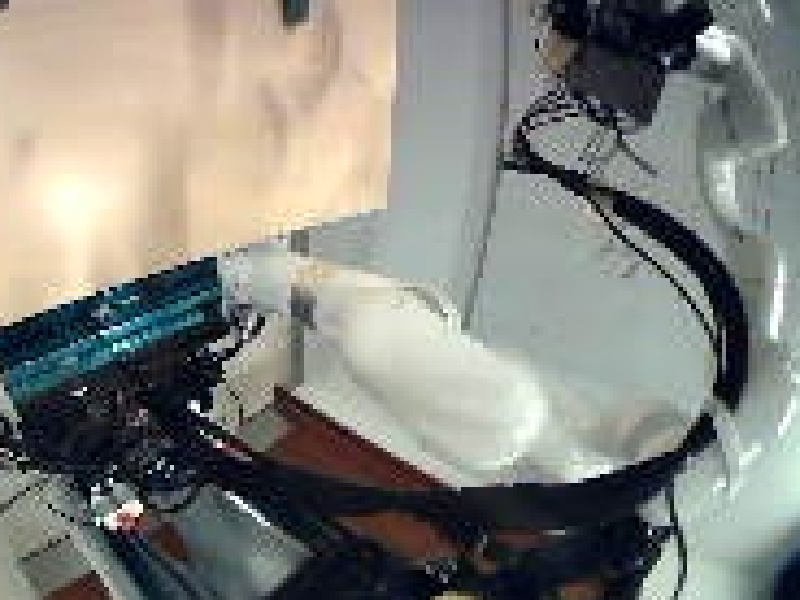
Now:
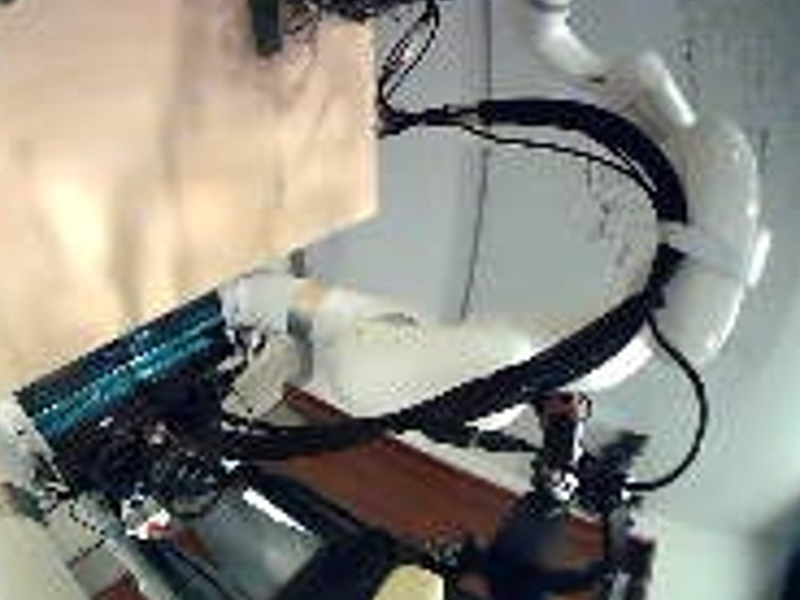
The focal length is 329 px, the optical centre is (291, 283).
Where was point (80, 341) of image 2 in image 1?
[61, 291]
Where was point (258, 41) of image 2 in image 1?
[284, 5]
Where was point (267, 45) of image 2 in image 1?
[293, 9]
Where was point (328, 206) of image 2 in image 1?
[336, 181]
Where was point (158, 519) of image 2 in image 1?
[130, 509]
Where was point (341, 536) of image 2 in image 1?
[327, 546]
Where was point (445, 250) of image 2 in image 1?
[450, 256]
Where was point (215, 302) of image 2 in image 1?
[211, 274]
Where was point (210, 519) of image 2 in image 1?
[187, 515]
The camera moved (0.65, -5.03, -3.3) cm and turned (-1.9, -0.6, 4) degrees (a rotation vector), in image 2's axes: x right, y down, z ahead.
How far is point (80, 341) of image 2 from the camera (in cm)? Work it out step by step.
Match in image 1: (61, 291)
Lens distortion: too large to triangulate
Depth by eye ≈ 31.5 cm
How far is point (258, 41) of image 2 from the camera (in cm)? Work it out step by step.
Match in image 1: (284, 5)
Lens distortion: too large to triangulate
Depth by eye ≈ 37.4 cm
